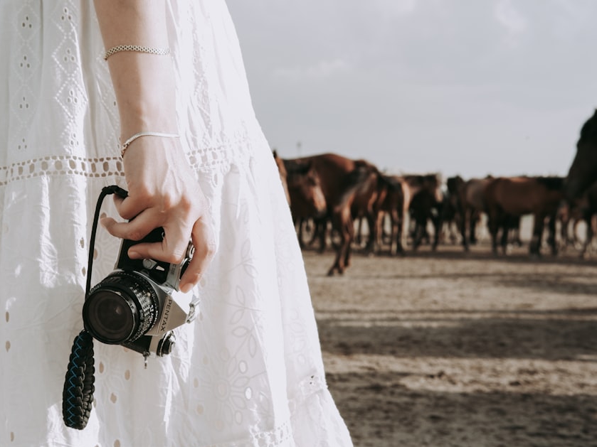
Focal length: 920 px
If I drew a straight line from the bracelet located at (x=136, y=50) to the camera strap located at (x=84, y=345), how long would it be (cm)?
28.0 cm
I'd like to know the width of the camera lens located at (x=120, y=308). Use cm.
6.0 cm
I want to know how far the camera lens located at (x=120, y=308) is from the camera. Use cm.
81.0 cm
